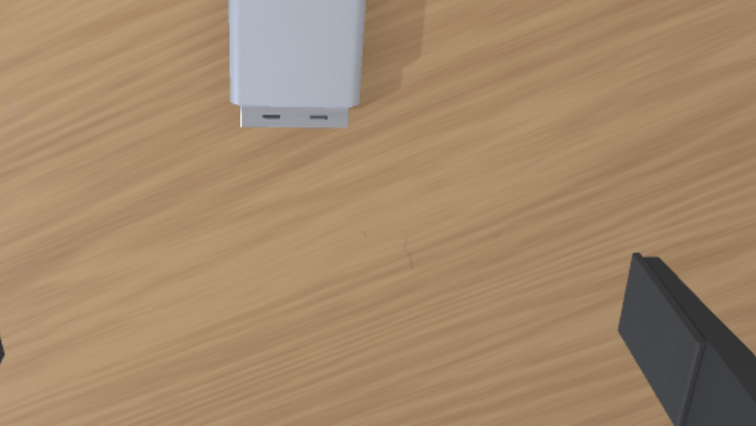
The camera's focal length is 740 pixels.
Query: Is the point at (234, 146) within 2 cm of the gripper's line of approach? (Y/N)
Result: N.
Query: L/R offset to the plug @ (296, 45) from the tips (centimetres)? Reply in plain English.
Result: Probably 0.3 cm to the left.
